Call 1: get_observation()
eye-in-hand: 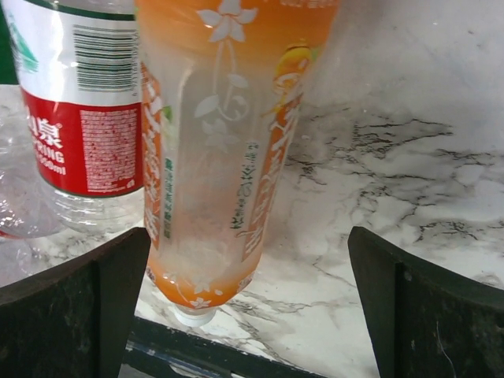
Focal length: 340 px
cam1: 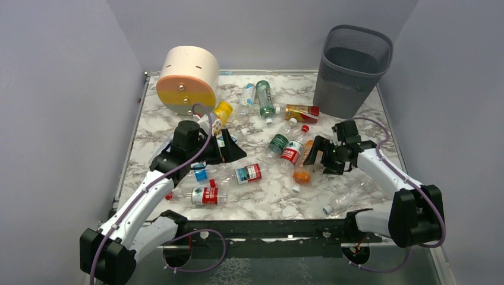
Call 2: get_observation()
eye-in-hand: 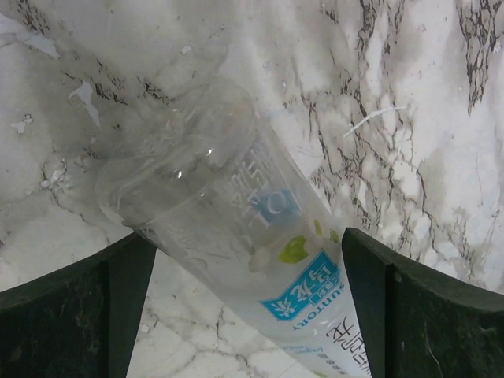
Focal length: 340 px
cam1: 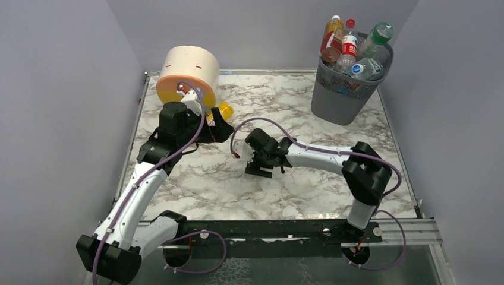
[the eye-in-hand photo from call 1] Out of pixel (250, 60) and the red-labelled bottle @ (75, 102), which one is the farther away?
the red-labelled bottle @ (75, 102)

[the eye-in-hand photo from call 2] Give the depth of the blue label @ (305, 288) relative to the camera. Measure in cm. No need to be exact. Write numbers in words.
fourteen centimetres

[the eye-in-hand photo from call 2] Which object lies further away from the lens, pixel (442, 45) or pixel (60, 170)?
pixel (442, 45)

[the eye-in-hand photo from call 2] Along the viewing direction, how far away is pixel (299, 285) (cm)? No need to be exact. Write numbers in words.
thirteen centimetres

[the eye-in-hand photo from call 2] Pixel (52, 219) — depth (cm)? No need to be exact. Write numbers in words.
fifteen centimetres

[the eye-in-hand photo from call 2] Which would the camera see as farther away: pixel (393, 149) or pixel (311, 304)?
pixel (393, 149)

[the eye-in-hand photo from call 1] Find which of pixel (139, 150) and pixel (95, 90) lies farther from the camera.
pixel (139, 150)

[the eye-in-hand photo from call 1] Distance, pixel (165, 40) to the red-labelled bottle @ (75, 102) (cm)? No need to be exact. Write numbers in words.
six centimetres

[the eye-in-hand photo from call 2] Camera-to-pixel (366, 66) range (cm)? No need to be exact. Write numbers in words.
seventeen centimetres

